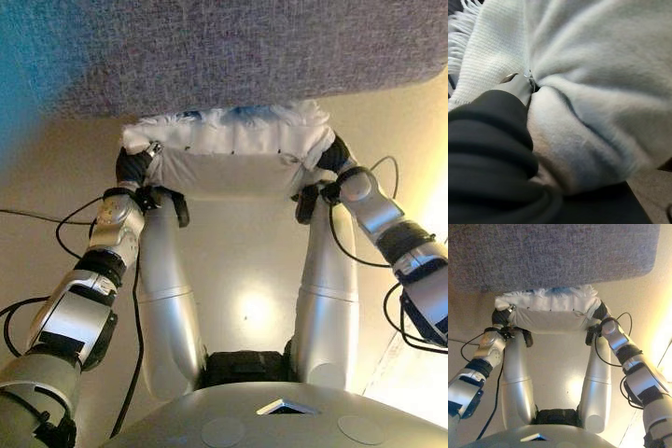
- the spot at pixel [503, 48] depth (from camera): 9.4 centimeters.
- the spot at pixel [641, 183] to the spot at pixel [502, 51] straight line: 43.0 centimeters.
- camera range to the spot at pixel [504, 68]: 9.2 centimeters.
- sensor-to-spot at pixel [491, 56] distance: 9.3 centimeters.
